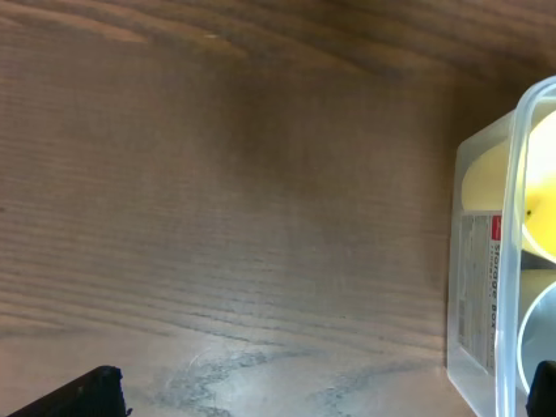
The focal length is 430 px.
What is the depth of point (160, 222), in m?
0.267
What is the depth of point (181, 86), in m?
0.264
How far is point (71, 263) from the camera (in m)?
0.264
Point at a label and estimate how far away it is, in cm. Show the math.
Location: (476, 307)
Endpoints: (474, 359), (481, 214)
Apparent size = √((481 − 474)² + (359 − 214)²) = 145 px
True size ≈ 8.4 cm
Depth = focal length × true size ÷ apparent size = 430 × 8.4 ÷ 145 = 24.9 cm
